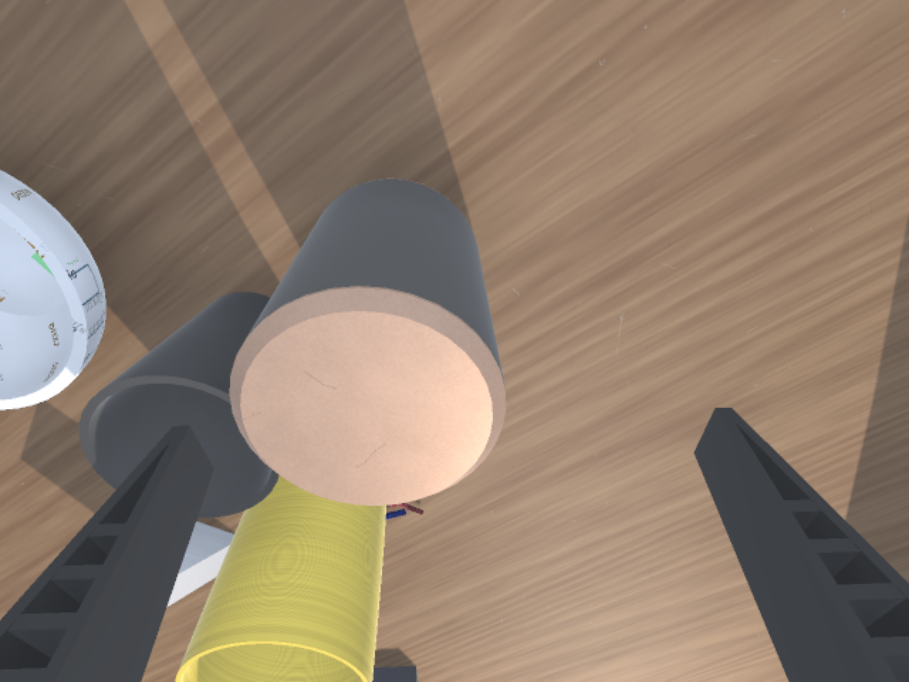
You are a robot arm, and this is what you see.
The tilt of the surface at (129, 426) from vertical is 7 deg.
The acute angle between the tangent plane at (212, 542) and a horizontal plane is 90 deg.
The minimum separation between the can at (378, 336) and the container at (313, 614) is 6.5 centimeters.
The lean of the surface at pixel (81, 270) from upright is 6 deg.
